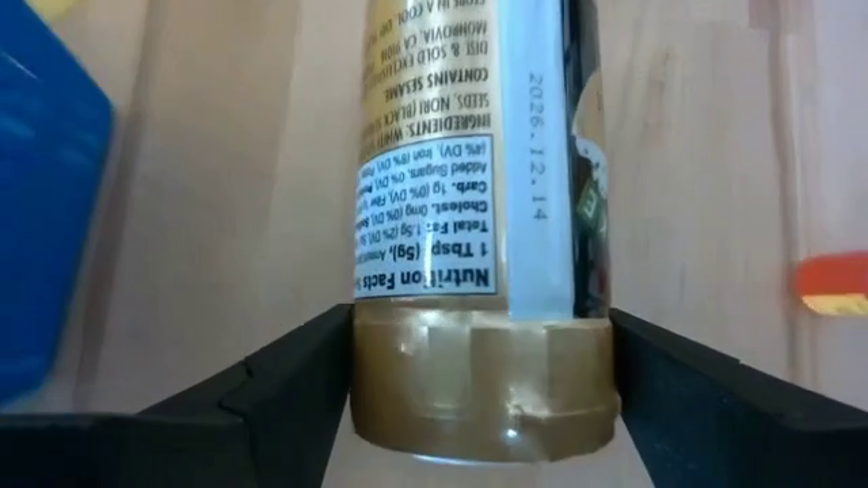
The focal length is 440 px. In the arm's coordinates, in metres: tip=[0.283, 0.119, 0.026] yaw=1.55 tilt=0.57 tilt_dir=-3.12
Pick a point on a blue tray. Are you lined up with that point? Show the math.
Blue tray: at (56, 106)
Spot straight below the gripper: (477, 326)
Error right in the picture ≈ -0.108 m
Error up in the picture ≈ 0.056 m
Picture right, in the arm's axes = (cos(yaw), sin(yaw)) = (cos(1.55), sin(1.55)) = (0.021, 1.000)
Picture up, in the arm's axes = (-sin(yaw), cos(yaw)) = (-1.000, 0.021)
Move = error right × picture right + error up × picture up = -0.108 × (0.021, 1.000) + 0.056 × (-1.000, 0.021) = (-0.058, -0.107) m
Target = tip + move = (0.283, 0.119) + (-0.058, -0.107) = (0.225, 0.012) m
Distance to move = √((-0.058)² + (-0.107)²) = 0.122 m
Lined up (within 0.02 m)? 0.122 ≥ 0.02, so no
